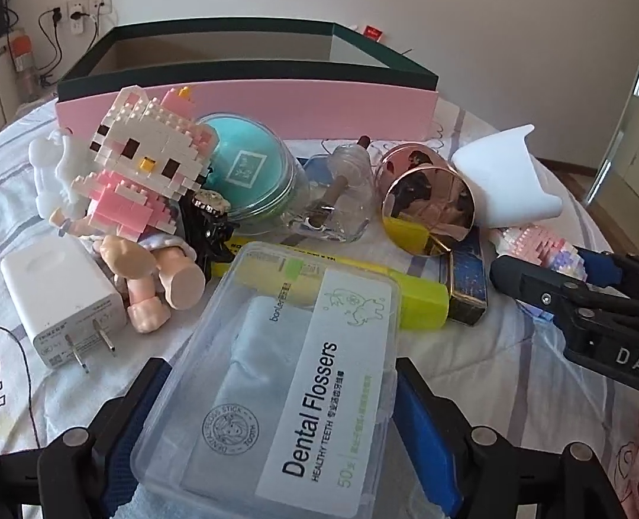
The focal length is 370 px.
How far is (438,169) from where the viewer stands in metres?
0.158

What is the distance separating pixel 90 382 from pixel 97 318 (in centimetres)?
2.4

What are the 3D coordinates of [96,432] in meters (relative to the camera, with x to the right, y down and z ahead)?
(-0.050, 0.040, 0.065)

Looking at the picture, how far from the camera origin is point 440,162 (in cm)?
17.7

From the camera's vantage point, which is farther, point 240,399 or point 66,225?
point 66,225

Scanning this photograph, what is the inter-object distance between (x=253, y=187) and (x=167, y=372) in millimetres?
84

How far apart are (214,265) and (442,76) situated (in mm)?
1804

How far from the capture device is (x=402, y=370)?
10.2 centimetres

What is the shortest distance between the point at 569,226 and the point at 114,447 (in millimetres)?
306

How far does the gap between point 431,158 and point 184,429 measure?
16.3 centimetres

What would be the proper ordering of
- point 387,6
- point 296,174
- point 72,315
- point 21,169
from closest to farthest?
point 72,315 < point 296,174 < point 21,169 < point 387,6

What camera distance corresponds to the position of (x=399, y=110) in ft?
0.868

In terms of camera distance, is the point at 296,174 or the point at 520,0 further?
the point at 520,0

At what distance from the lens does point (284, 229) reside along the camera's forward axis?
17.3 cm

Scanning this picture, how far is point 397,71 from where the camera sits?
0.795 feet

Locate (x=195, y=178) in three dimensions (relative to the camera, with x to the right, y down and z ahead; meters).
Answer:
(-0.043, -0.029, 0.121)

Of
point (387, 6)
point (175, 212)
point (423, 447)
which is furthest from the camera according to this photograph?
point (387, 6)

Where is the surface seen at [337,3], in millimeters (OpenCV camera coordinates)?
(104, -1019, 1196)

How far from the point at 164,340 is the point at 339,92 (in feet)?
0.662

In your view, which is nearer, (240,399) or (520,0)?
(240,399)

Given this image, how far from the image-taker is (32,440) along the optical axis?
8.3 centimetres

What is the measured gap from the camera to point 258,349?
0.310ft

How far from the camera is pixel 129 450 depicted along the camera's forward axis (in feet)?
0.222
